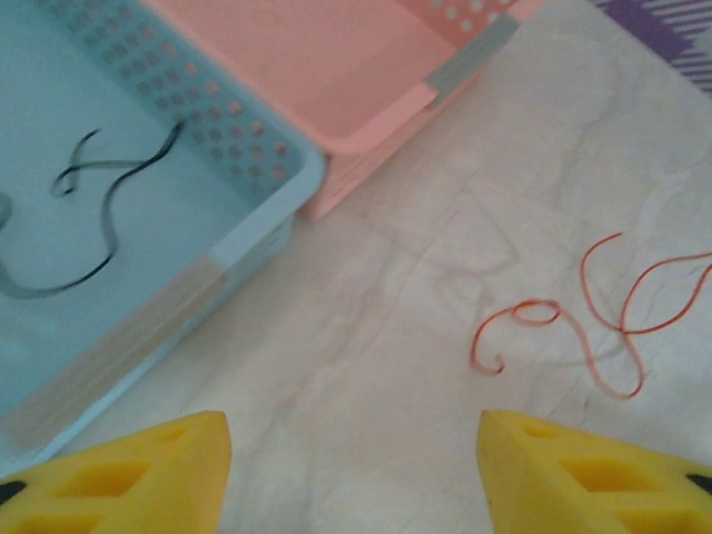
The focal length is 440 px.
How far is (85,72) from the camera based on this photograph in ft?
0.869

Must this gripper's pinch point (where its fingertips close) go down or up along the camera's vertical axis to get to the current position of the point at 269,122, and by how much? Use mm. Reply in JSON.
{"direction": "up", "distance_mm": 97}

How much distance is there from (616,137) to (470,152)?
0.129 m

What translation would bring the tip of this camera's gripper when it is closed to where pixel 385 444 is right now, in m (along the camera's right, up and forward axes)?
(0.018, -0.055, 0.129)

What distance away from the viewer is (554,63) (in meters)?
0.352

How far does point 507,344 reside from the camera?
25.4cm

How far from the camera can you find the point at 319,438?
21.8 centimetres

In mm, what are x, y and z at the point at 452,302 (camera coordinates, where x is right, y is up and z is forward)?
(61, -20, 258)

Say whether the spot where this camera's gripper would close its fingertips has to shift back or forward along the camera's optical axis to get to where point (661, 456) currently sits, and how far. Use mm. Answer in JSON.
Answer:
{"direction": "back", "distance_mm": 24}

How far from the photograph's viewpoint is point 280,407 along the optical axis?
0.722ft

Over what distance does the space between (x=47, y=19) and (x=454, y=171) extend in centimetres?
27.3

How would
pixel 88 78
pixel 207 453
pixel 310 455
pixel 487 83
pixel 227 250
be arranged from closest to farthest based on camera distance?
1. pixel 207 453
2. pixel 227 250
3. pixel 310 455
4. pixel 88 78
5. pixel 487 83

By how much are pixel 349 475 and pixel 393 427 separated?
0.032 meters

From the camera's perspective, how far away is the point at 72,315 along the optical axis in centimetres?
21.5

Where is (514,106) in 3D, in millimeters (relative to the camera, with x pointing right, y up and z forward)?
(124, 122, 325)

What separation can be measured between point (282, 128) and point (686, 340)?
11.12 inches

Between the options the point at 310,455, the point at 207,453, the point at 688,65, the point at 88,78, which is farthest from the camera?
the point at 688,65

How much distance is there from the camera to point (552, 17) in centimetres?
37.3

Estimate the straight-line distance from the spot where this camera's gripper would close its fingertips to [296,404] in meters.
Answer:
0.136

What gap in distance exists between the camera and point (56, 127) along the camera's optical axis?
249 millimetres

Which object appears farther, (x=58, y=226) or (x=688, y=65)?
(x=688, y=65)

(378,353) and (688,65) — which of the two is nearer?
(378,353)

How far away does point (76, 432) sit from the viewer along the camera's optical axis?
19.2cm

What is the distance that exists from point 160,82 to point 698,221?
1.216 ft

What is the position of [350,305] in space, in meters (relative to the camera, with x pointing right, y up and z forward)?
(0.001, -0.021, 0.246)

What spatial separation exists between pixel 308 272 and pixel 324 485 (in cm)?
11.1

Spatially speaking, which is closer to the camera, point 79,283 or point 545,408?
point 79,283
